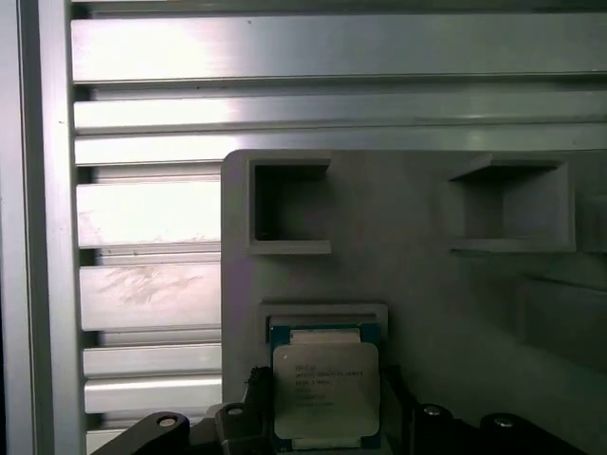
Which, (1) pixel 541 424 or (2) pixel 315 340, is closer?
(2) pixel 315 340

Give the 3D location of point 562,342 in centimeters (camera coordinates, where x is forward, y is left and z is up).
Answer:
(15.3, -10.8, -4.6)

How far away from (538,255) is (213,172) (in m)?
0.162

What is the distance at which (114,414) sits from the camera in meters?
0.181

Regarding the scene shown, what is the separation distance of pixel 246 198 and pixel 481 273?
0.118 m

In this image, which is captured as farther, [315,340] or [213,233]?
[213,233]

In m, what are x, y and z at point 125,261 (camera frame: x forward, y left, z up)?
(0.181, 0.086, -0.014)

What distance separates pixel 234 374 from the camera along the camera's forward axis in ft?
0.575

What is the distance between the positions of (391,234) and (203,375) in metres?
0.113

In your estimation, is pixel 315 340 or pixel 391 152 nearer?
pixel 315 340

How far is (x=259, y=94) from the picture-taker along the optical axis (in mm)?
183

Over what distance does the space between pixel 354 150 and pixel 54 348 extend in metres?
0.172

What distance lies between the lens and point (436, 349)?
179 millimetres

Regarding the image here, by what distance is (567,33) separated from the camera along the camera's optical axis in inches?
7.34

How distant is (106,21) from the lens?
0.179 metres

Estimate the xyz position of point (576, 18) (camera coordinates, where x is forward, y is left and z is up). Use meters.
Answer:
(0.187, -0.137, 0.107)

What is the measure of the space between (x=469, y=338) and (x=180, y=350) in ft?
0.455

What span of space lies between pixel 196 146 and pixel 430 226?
11.8cm

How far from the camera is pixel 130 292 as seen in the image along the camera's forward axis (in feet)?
0.591

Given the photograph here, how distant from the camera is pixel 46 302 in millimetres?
178

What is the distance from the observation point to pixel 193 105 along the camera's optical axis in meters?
0.181
